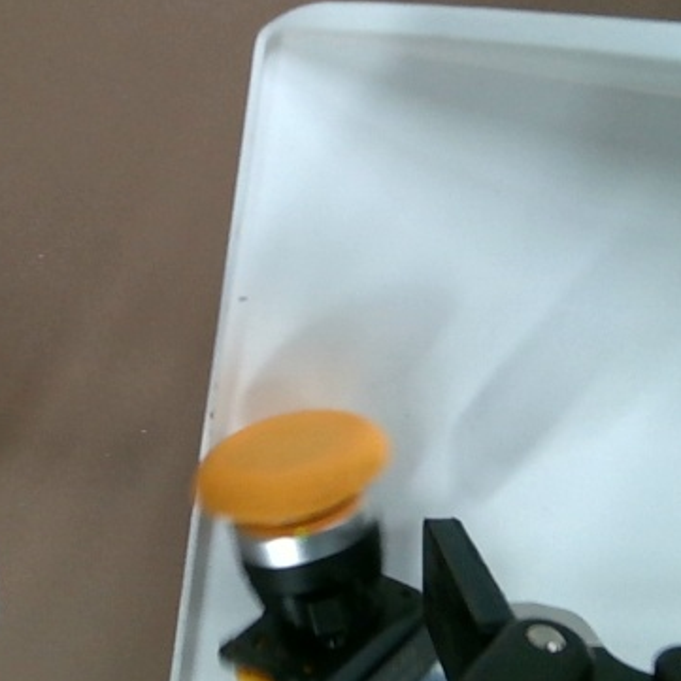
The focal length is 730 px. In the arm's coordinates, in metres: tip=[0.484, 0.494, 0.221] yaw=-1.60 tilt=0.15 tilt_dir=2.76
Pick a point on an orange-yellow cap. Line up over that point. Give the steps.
Orange-yellow cap: at (295, 466)
Going straight down, the gripper lands at: (209, 518)
Error right in the picture ~ 0.019 m
Error up in the picture ~ 0.019 m
Picture right, in the arm's axes = (cos(yaw), sin(yaw)) = (cos(-1.60), sin(-1.60)) = (-0.029, -1.000)
Picture up, in the arm's axes = (-sin(yaw), cos(yaw)) = (1.000, -0.029)
Move = error right * picture right + error up * picture up = 0.019 * (-0.029, -1.000) + 0.019 * (1.000, -0.029) = (0.018, -0.020) m
Goal = tip + move = (0.484, 0.494) + (0.018, -0.020) = (0.502, 0.474) m
Distance to move = sqrt(0.018**2 + (-0.020)**2) = 0.027 m
Lined up before moving (within 0.02 m)? 0.027 >= 0.02, so no
